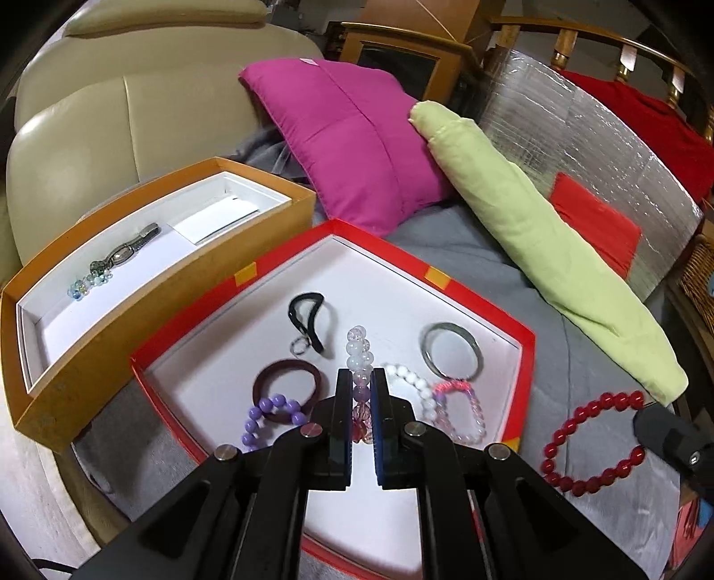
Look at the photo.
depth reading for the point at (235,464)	6.3 cm
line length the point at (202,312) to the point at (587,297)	55.9 cm
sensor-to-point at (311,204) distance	28.0 cm
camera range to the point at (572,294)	36.0 cm
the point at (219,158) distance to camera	31.8 cm
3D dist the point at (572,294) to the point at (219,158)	60.1 cm
